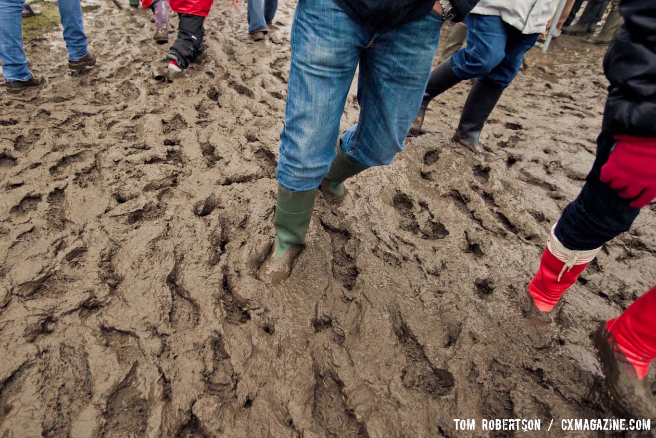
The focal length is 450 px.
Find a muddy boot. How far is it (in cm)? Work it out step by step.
Pixel: (287, 233)
Edge pixels: (272, 283), (300, 192)
Size in pixels = √((300 - 272)² + (283 - 192)²) = 95 px
Real size ≈ 31.1 cm
Distance from the camera = focal length · real size / size in pixels = 450 · 31.1 / 95 = 147.3 cm
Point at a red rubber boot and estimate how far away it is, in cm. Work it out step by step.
Pixel: (557, 272)
Edge pixels: (535, 306), (572, 250)
Size in pixels = √((572 - 535)² + (306 - 250)²) = 67 px
Real size ≈ 20.9 cm
Distance from the camera = focal length · real size / size in pixels = 450 · 20.9 / 67 = 140.4 cm
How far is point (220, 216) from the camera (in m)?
1.675
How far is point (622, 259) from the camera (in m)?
1.748
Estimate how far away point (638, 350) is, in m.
1.220
